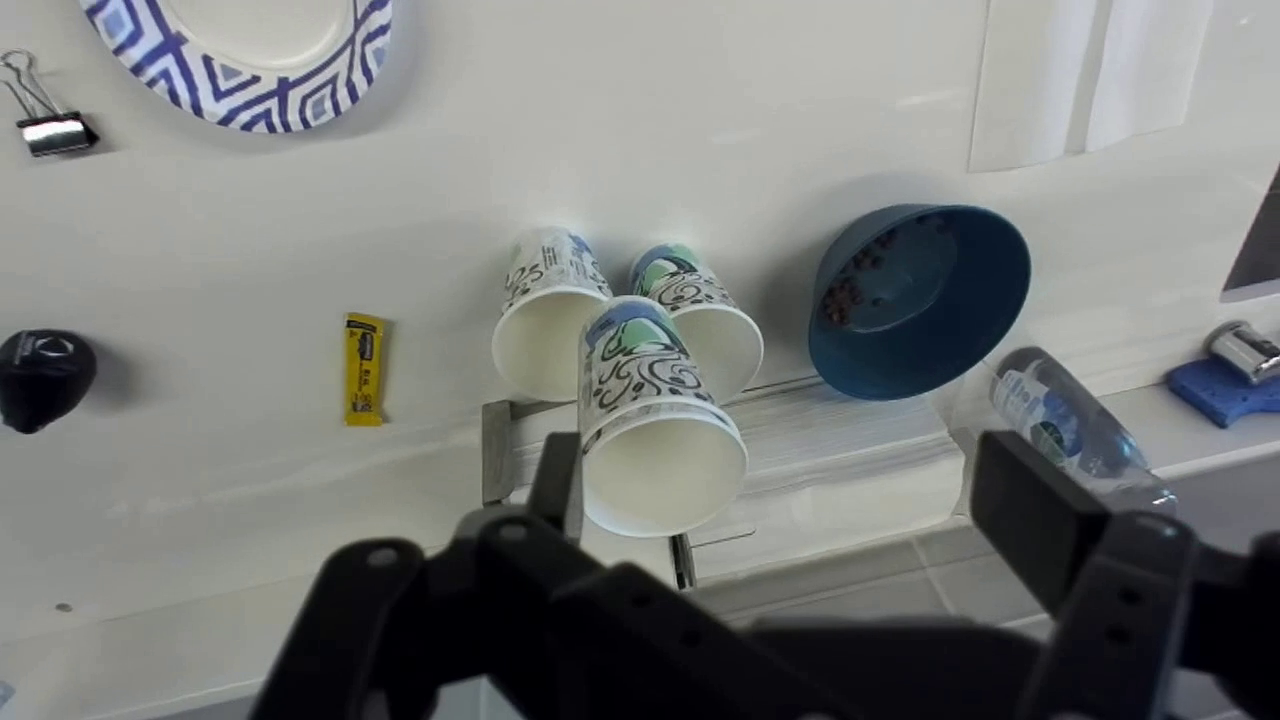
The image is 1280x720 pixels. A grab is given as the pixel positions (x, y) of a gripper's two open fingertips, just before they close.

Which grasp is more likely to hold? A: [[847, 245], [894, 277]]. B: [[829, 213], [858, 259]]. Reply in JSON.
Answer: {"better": "B", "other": "misses"}

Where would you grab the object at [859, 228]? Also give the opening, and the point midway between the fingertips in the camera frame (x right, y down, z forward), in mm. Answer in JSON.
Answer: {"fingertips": [[837, 199], [875, 249]], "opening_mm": 58, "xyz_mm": [156, -103, 538]}

